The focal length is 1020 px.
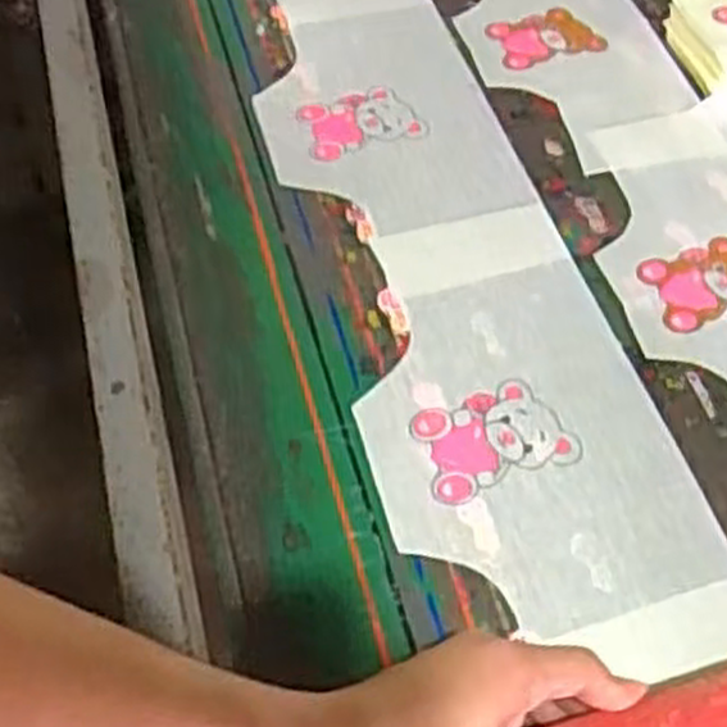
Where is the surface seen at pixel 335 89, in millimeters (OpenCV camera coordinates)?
(-21, -207, 743)

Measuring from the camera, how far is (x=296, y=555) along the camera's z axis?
558mm

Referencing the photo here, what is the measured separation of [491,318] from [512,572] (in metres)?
0.160

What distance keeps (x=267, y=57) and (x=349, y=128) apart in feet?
0.324

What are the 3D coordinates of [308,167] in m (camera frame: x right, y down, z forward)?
(-0.039, -0.140, 0.709)

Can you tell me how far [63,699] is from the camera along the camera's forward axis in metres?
0.409

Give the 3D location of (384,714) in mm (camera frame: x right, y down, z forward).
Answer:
(9, 136, 420)

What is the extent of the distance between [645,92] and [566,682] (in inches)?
18.51

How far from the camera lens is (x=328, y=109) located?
28.98 inches

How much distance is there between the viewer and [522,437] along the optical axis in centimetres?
59.1

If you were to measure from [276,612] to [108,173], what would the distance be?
311mm

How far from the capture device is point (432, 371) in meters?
0.612

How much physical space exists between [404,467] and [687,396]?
0.576 feet

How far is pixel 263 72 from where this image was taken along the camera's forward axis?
2.499ft

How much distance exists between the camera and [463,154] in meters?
0.712

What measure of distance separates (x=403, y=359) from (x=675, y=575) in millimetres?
195

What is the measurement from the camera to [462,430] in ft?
1.950

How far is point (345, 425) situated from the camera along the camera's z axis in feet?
1.960
